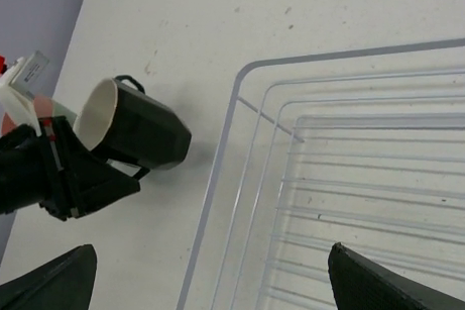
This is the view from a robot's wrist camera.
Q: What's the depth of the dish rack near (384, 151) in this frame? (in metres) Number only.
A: 0.390
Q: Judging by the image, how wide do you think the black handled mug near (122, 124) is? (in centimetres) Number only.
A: 7.9
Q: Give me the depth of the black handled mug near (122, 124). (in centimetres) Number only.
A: 39.6
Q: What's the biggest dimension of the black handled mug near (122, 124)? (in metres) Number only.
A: 0.122
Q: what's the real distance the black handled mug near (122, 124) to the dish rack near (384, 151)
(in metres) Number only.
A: 0.261
